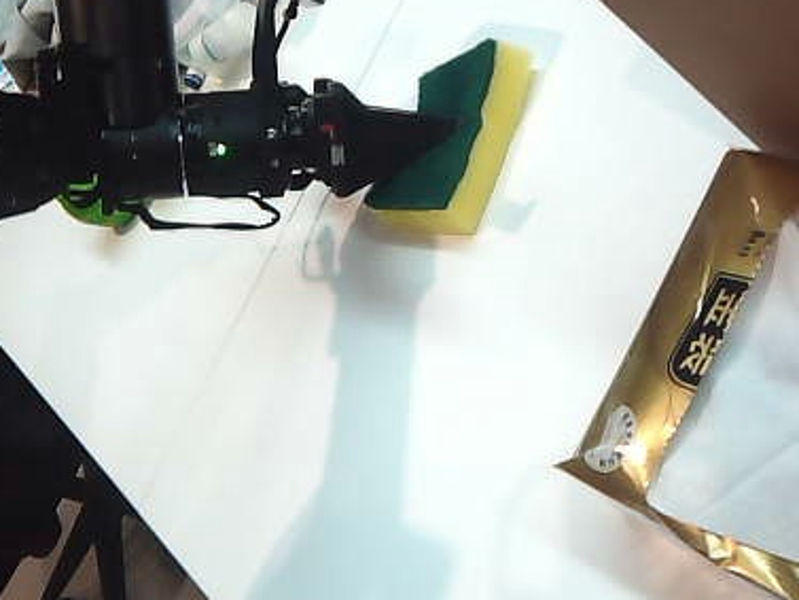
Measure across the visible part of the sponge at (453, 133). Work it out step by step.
True size ≈ 10.9 cm
Edge pixels: (415, 229), (491, 40)
Size in the image = √((491 − 415)² + (229 − 40)²) = 204 px
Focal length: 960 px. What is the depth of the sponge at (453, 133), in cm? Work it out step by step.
Distance = focal length × true size / size in the image = 960 × 10.9 / 204 = 51.3 cm
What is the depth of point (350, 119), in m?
0.515
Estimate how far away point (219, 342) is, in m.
0.683
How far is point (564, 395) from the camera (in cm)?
43.1
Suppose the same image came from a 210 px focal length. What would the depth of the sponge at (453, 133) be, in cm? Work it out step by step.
Distance = focal length × true size / size in the image = 210 × 10.9 / 204 = 11.2 cm
